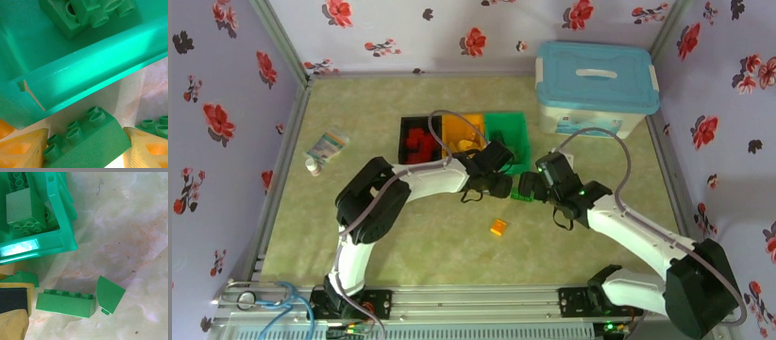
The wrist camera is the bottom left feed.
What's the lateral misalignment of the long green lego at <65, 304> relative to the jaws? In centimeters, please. Left by 3.5 cm.
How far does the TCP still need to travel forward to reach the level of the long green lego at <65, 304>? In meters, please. 0.052 m.
